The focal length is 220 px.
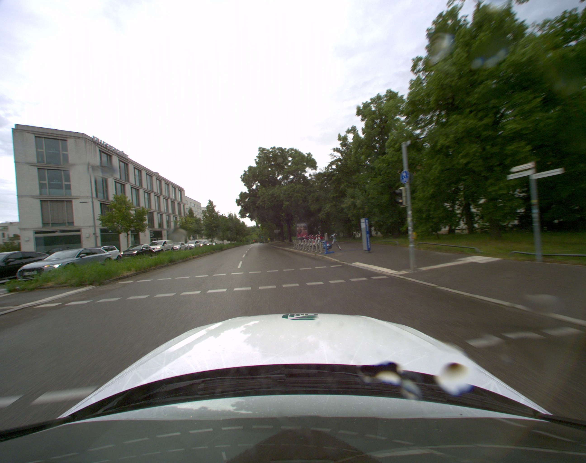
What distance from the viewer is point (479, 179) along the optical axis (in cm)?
1162

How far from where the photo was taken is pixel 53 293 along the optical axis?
6.88m

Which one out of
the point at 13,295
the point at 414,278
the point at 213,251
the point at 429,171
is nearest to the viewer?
the point at 414,278

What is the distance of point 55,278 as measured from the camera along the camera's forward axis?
8.38m

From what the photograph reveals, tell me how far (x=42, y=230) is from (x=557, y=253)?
44.3 meters

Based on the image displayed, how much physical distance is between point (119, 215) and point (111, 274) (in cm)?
2255

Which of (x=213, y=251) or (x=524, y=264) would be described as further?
(x=213, y=251)

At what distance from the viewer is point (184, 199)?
65.8 metres

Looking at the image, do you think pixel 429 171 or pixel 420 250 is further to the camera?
pixel 429 171

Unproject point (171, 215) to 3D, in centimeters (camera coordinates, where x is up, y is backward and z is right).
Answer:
(363, -5562, -3181)

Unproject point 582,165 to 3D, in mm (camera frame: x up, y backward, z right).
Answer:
(2696, -9295, 12106)

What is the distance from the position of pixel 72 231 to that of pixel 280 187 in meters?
27.6

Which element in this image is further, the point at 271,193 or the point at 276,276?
the point at 271,193

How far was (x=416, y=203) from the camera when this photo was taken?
14.0m

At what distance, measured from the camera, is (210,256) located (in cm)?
1976

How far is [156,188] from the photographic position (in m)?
49.0

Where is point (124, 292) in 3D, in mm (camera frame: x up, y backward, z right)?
(-1812, -6494, -5121)

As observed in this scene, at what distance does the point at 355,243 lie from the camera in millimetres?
17975

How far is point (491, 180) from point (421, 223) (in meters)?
4.42

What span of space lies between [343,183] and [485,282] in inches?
670

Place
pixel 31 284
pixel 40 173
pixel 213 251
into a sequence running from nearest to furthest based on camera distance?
1. pixel 31 284
2. pixel 213 251
3. pixel 40 173

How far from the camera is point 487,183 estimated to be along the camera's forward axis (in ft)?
31.2

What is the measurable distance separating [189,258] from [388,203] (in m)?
16.9
